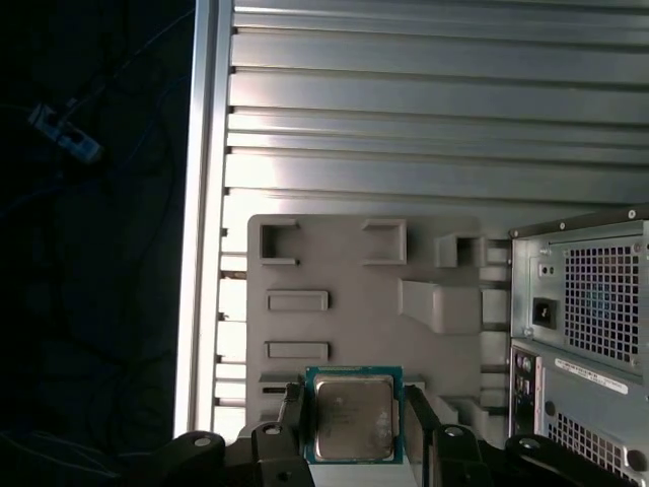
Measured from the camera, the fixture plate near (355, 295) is 0.37 m away.
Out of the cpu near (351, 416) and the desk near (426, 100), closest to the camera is the cpu.
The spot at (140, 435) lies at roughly 1.20 m from the camera.
